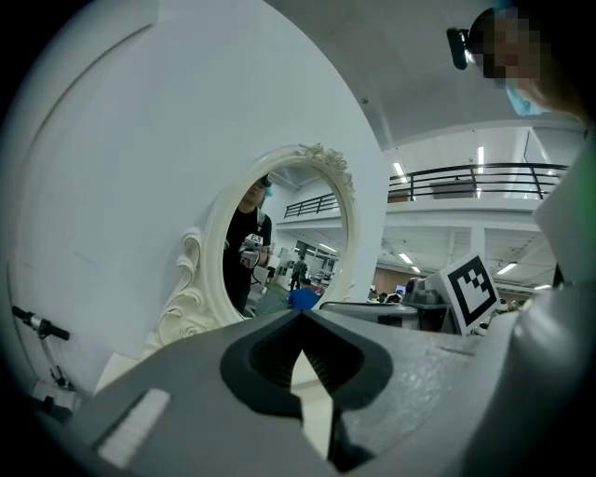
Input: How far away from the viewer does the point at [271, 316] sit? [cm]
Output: 9.4
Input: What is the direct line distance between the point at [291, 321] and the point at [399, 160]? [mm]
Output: 5201
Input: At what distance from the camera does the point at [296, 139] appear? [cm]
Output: 39.3
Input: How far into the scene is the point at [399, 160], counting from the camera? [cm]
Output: 345.8
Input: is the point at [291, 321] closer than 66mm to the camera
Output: no
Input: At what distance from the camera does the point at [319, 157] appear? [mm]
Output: 416
